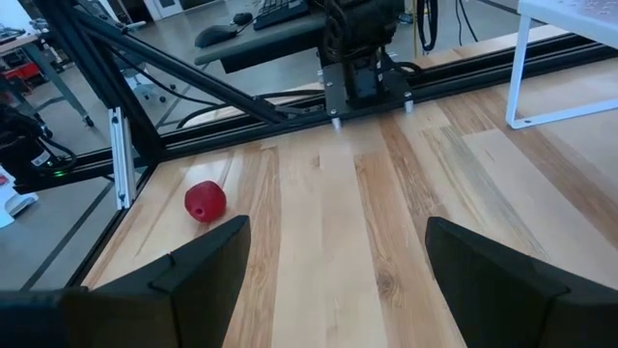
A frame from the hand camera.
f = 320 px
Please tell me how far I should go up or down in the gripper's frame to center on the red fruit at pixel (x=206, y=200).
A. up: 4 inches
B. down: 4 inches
B
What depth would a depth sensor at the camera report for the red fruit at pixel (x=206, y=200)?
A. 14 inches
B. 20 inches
A
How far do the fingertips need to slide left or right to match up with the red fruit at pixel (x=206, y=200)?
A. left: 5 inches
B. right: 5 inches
A
